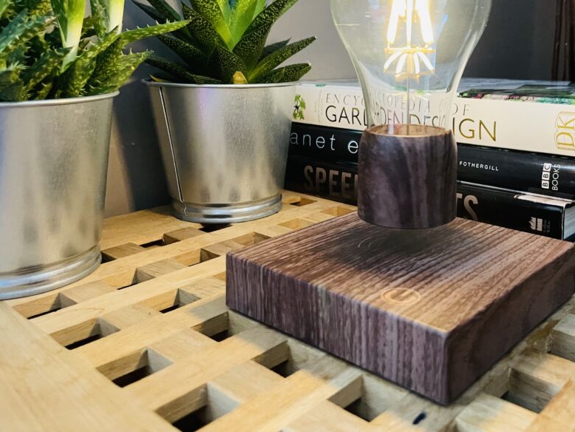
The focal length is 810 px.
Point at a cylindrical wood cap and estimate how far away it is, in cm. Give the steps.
Location: (406, 175)
Endpoints: (406, 124), (408, 228)
Span in the image = √((408 − 406)² + (228 − 124)²) = 104 px
Actual span ≈ 4.1 cm
Depth = focal length × actual span / span in the image = 810 × 4.1 / 104 = 31.9 cm
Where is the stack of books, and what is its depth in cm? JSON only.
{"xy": [519, 149], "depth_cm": 41.9}
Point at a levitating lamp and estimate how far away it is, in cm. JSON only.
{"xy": [408, 181], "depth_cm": 32.1}
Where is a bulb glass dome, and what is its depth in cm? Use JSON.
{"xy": [409, 12], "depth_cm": 34.7}
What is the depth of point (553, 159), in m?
0.404
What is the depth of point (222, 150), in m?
0.424
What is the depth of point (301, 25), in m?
0.548
